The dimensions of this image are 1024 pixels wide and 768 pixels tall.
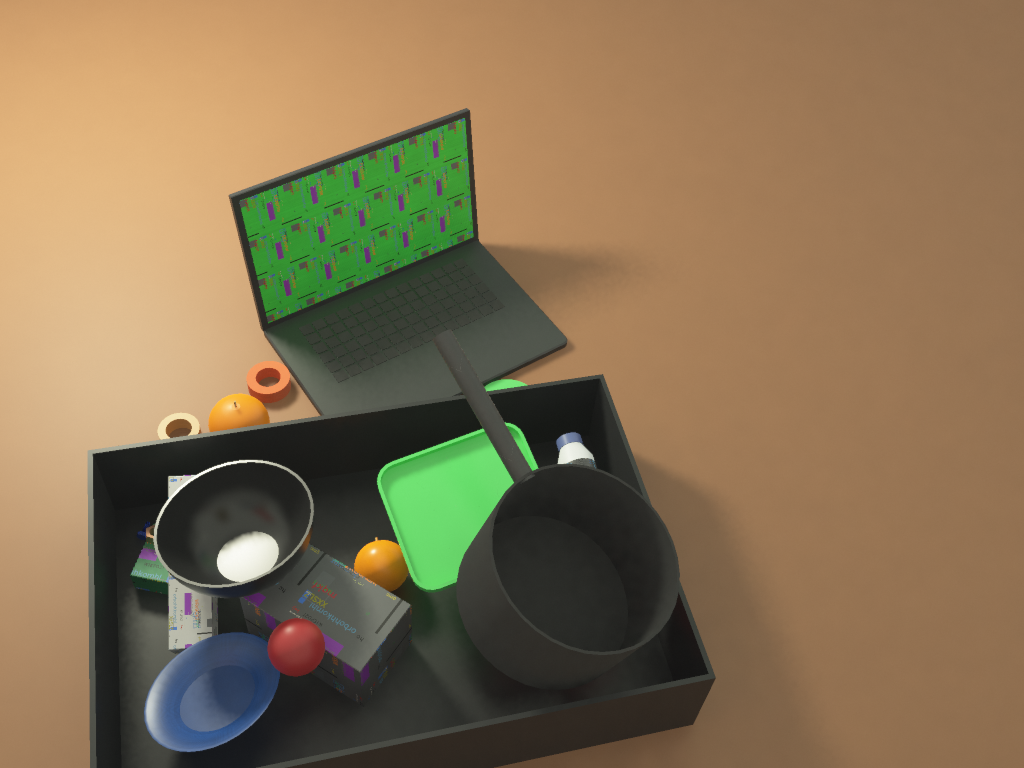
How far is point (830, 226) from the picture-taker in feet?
5.68

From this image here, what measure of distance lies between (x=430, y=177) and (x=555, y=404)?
381mm

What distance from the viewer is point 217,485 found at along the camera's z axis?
4.009 ft

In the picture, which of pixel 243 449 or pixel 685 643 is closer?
pixel 685 643

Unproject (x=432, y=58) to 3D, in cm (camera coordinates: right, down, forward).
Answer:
(-13.8, -56.5, 193.8)

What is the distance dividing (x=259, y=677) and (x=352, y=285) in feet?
1.98

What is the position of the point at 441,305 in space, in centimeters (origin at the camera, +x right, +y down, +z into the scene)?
(-9.8, -10.9, 155.8)

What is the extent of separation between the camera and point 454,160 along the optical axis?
1535 millimetres

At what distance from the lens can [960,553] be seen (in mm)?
1372

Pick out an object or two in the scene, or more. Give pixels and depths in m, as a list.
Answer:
- ball (296,647): 1.093 m

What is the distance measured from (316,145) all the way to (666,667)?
1.00 metres

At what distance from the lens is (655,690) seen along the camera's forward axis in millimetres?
1106

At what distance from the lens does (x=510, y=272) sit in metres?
1.62

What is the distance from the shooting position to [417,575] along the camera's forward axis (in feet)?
3.98

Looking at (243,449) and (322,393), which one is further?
(322,393)

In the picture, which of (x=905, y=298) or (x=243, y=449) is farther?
(x=905, y=298)

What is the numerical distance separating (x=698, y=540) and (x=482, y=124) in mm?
825

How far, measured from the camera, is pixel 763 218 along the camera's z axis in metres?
1.73
